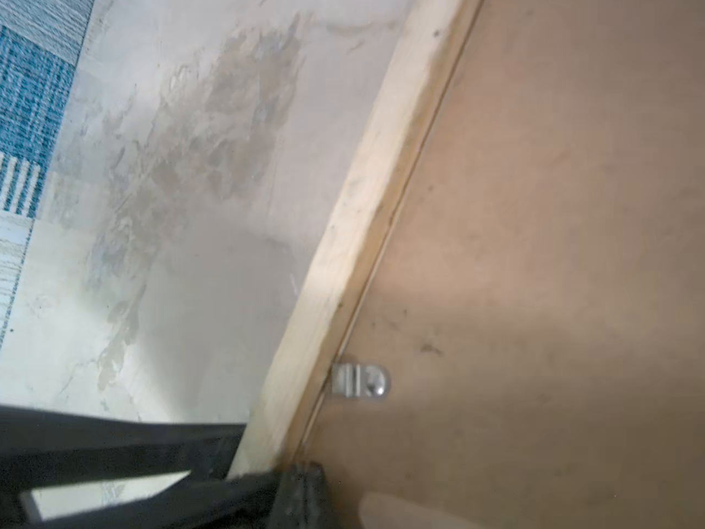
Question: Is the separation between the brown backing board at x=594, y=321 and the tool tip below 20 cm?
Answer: yes

